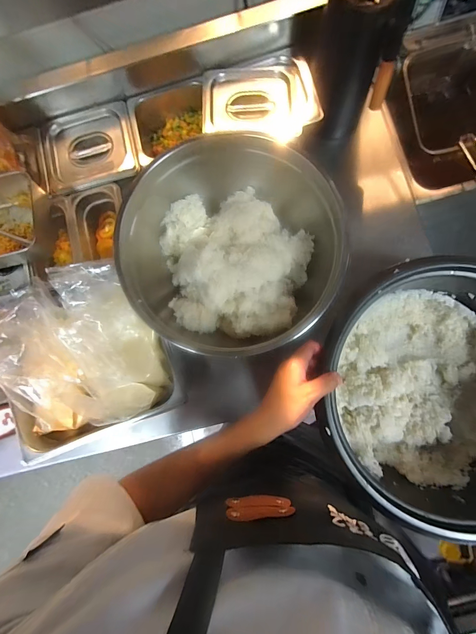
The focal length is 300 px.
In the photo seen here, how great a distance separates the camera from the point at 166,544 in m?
0.26

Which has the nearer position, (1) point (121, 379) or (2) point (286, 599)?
(2) point (286, 599)

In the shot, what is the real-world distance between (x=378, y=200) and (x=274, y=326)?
1.186ft

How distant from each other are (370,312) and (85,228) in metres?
0.56

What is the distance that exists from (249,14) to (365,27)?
229 mm

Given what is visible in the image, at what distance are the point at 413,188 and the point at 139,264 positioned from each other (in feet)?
1.91

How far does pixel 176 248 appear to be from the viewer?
0.59 m

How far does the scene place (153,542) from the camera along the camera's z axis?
26.1cm

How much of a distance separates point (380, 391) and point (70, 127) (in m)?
0.77

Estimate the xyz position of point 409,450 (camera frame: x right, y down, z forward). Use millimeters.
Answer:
(304, 237, 522)

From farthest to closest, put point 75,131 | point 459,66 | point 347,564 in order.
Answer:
point 459,66
point 75,131
point 347,564

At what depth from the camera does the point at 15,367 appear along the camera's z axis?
0.53 meters

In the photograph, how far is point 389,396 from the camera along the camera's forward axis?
1.669 ft

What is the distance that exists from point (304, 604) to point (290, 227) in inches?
20.99

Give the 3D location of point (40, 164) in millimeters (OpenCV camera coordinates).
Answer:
(-376, -291, 562)

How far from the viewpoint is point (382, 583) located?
11.98 inches

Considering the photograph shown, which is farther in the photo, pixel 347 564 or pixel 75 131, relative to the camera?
pixel 75 131

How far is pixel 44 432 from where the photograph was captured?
1.865ft

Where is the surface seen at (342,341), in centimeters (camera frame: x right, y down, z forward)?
(15.2, 3.6, 43.0)

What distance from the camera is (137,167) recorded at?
55.8 centimetres

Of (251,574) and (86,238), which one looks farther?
(86,238)

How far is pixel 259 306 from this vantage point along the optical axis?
20.43 inches

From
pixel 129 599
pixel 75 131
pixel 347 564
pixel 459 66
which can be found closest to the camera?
pixel 129 599
